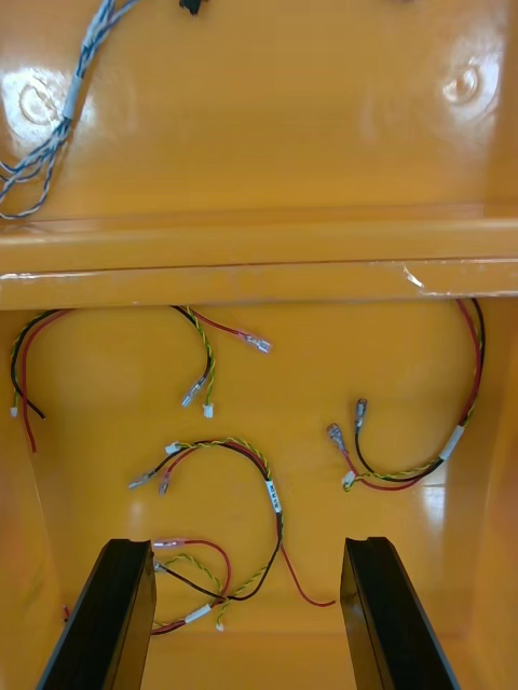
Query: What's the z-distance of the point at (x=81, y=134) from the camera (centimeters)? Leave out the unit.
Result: 21.5
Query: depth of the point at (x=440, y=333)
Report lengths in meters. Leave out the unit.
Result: 0.244
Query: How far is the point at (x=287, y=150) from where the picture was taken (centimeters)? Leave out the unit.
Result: 21.6
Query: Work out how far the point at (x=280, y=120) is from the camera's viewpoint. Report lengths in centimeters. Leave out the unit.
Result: 21.1
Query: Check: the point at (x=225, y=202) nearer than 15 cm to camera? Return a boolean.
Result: false
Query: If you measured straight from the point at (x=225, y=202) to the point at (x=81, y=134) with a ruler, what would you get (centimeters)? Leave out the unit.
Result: 8.0
